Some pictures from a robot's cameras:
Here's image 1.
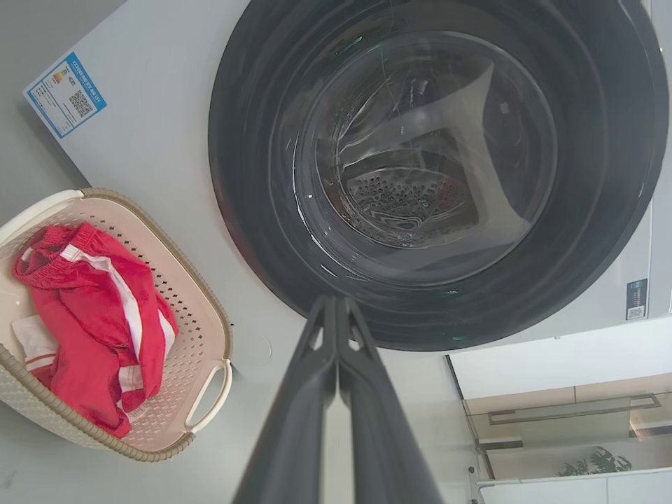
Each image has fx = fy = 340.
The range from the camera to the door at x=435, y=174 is 417 mm.
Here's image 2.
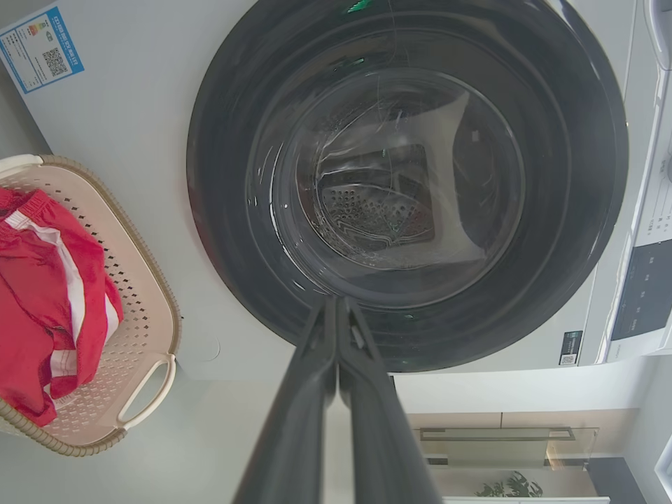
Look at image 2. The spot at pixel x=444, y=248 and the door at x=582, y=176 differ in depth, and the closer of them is the door at x=582, y=176.
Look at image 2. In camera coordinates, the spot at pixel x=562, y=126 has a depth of 303 mm.
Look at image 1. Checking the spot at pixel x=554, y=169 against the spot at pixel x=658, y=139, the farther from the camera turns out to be the spot at pixel x=554, y=169.
